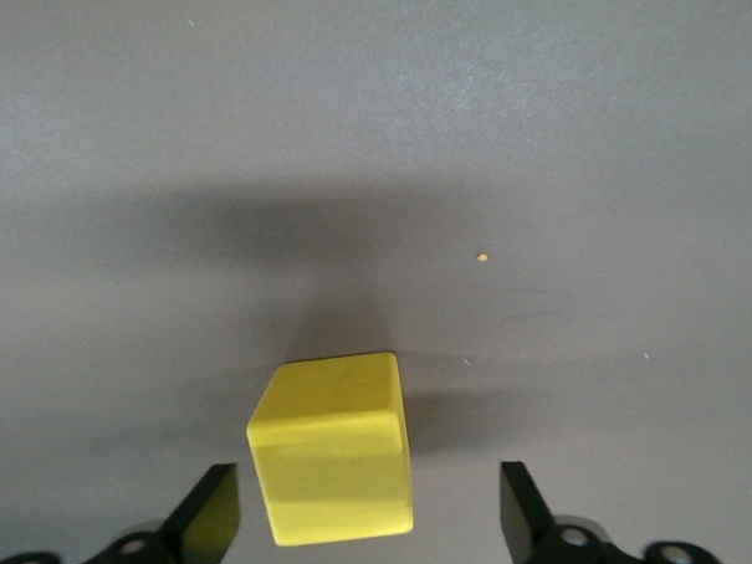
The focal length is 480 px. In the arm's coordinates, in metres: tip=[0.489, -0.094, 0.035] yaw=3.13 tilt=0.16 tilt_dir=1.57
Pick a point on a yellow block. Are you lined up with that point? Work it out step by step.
Yellow block: at (333, 447)
Where the gripper would land: (368, 475)
Offset right in the picture ≈ -0.010 m
Offset up in the picture ≈ 0.016 m
Picture right, in the arm's axes = (cos(yaw), sin(yaw)) = (cos(3.13), sin(3.13)) = (-1.000, 0.012)
Picture up, in the arm's axes = (-sin(yaw), cos(yaw)) = (-0.012, -1.000)
Move = offset right × picture right + offset up × picture up = -0.010 × (-1.000, 0.012) + 0.016 × (-0.012, -1.000) = (0.010, -0.016) m
Goal = tip + move = (0.489, -0.094) + (0.010, -0.016) = (0.499, -0.110) m
Length of the move = √(0.010² + (-0.016)²) = 0.019 m
Lined up (within 0.02 m)? 0.019 < 0.02, so yes
